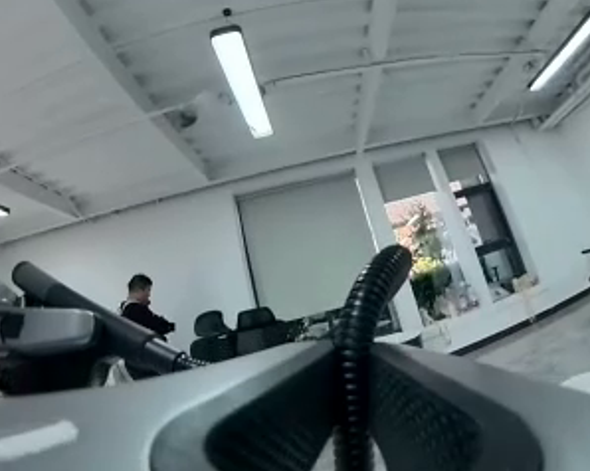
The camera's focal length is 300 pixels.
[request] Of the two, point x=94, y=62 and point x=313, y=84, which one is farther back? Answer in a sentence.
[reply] Depth comparison of point x=94, y=62 and point x=313, y=84: the farther is point x=313, y=84.
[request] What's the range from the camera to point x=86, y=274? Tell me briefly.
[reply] The camera depth at point x=86, y=274 is 3.80 m.
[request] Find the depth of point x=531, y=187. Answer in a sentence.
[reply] From where the picture was taken, point x=531, y=187 is about 3.24 m away.
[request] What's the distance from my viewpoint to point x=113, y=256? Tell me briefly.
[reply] The distance between the lens and point x=113, y=256 is 3.79 m.
